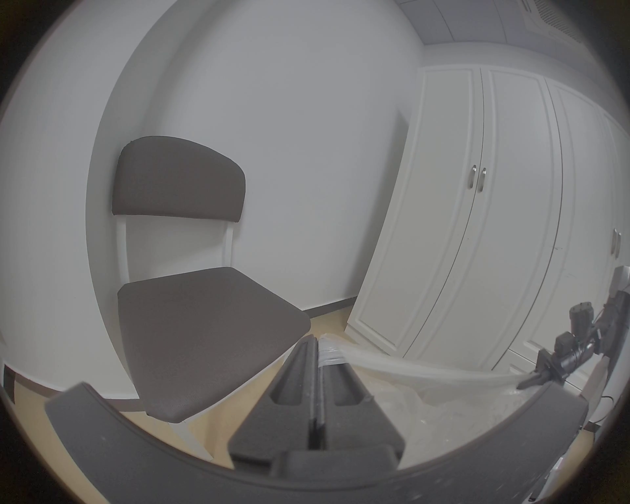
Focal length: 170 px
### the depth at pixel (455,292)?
roughly 59.3 centimeters

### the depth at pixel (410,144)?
roughly 73.4 centimeters

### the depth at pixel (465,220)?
roughly 56.7 centimeters

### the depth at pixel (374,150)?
roughly 92.6 centimeters

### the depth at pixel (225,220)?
roughly 50.8 centimeters

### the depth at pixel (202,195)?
roughly 40.8 centimeters

